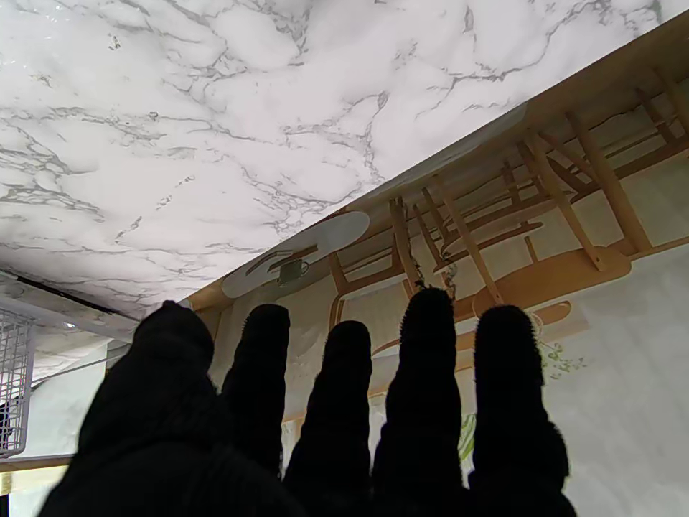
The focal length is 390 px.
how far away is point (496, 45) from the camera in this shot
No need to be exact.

approximately 28cm

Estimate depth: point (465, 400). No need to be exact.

approximately 49cm

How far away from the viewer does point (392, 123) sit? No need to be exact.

approximately 32cm

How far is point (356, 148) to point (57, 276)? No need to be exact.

approximately 33cm

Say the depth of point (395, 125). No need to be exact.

approximately 32cm

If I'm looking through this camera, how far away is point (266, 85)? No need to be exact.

approximately 26cm

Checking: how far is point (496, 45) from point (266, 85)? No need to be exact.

approximately 16cm

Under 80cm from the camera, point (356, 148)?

yes

